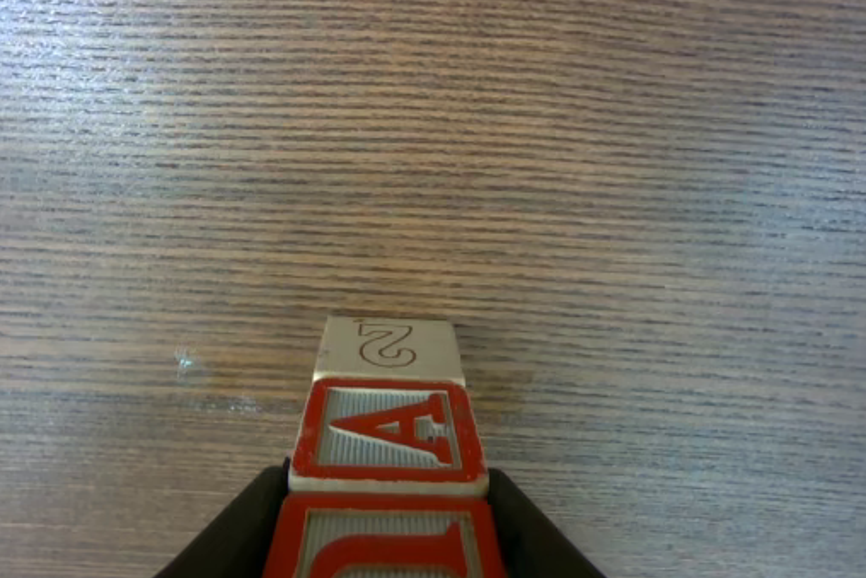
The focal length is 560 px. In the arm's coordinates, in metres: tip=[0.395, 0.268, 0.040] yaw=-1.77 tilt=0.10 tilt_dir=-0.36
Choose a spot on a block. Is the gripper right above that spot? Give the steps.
Block: pixel (363, 548)
Spot straight below the gripper: (384, 367)
Gap right in the picture ≈ -0.004 m
Gap up in the picture ≈ 0.007 m, ignoring height (the point only appears below the landing spot because of the viewpoint)
Picture right, in the arm's axes = (cos(yaw), sin(yaw)) = (cos(-1.77), sin(-1.77)) = (-0.198, -0.980)
Picture up, in the arm's axes = (-sin(yaw), cos(yaw)) = (0.980, -0.198)
Move = gap right × picture right + gap up × picture up = -0.004 × (-0.198, -0.980) + 0.007 × (0.980, -0.198) = (0.008, 0.003) m
Target = tip + move = (0.395, 0.268) + (0.008, 0.003) = (0.403, 0.271) m
Length of the move = √(0.008² + 0.003²) = 0.009 m
Lined up (within 0.02 m)? 0.009 < 0.02, so yes
